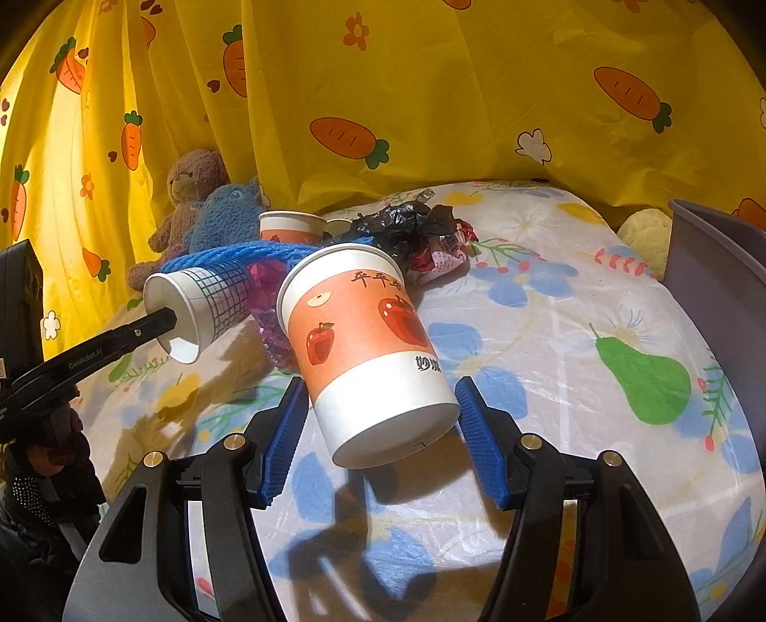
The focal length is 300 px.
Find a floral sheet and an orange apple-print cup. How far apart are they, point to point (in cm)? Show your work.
Floral sheet: pixel (557, 318), depth ≈ 19.7 cm
Orange apple-print cup: pixel (381, 394), depth ≈ 9.0 cm
Gap across the image ≈ 13.6 cm
Depth gap = 19.7 - 9.0 = 10.7 cm
Distance = √(gap across the image² + depth gap²) = √(13.6² + 10.7²) = 17.3 cm
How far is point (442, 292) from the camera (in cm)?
26.3
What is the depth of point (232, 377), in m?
0.236
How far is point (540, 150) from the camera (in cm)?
35.0
